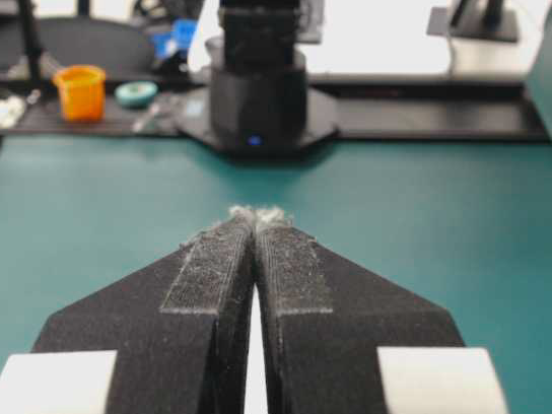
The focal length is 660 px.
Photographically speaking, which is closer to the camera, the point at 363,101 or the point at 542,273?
the point at 542,273

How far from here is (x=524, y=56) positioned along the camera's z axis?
104.8cm

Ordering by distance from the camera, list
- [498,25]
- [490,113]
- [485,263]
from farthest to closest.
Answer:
[498,25] > [490,113] > [485,263]

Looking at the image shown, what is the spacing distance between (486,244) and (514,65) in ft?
1.57

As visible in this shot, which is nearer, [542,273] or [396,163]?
[542,273]

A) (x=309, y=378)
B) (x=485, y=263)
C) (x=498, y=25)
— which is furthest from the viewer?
(x=498, y=25)

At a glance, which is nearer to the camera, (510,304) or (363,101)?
(510,304)

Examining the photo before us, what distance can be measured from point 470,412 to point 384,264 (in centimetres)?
52.8

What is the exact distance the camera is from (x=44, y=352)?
78 millimetres

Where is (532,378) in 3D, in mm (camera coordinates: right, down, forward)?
(188, 126, 487)

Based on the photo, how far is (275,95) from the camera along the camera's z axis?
73.8 centimetres

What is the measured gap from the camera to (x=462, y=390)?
76mm

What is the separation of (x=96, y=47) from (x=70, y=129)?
2.286ft

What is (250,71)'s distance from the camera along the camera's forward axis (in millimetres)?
730

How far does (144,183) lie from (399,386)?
0.66m

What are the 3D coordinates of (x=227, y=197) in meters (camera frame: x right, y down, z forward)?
(-0.051, -0.010, 0.691)

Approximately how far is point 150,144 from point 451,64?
1.592 ft

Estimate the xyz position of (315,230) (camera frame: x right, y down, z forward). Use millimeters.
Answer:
(38, 23, 640)

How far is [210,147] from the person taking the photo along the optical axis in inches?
30.70

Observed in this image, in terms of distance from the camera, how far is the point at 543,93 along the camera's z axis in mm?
815

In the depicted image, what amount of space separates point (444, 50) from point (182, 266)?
1.02m

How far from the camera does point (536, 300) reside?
56.1 cm

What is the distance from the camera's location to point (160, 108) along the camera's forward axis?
2.799 ft
